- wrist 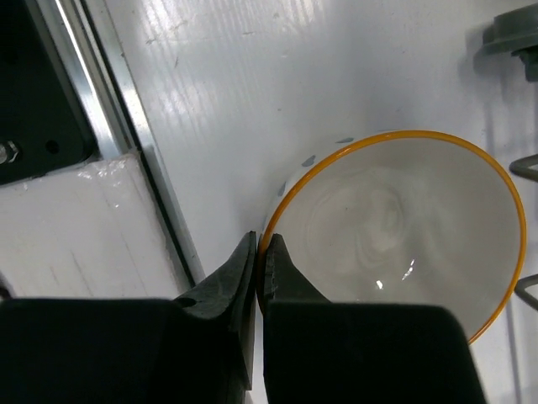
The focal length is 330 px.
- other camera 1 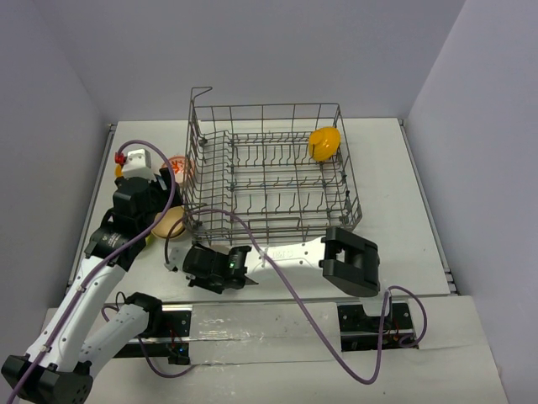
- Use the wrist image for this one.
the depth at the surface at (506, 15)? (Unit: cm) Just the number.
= 13.8
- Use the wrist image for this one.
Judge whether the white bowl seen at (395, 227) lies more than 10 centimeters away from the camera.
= yes
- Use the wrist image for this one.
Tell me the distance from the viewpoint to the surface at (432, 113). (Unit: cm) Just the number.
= 16.6
